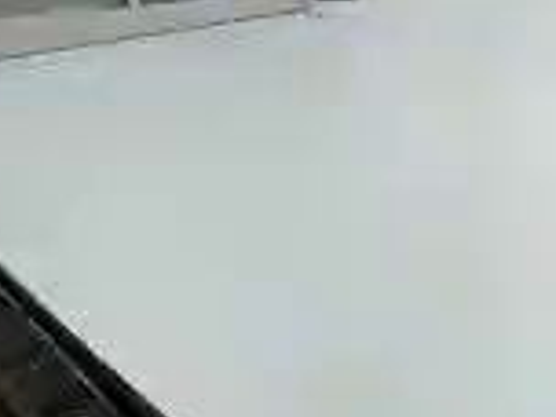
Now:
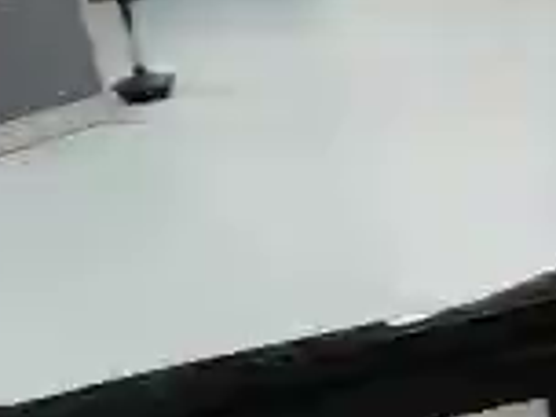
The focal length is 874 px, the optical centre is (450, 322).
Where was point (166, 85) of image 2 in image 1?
out of view
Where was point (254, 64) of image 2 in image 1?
out of view
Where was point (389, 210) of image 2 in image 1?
[546, 134]
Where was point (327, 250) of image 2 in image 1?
[482, 159]
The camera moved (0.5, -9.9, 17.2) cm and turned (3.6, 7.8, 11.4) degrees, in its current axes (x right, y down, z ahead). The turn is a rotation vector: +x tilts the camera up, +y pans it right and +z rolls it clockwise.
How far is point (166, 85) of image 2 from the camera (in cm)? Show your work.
In image 1: out of view, so can't triangulate
Depth: about 447.7 cm
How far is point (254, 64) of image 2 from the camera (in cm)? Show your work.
In image 1: out of view, so can't triangulate
Depth: about 495.0 cm
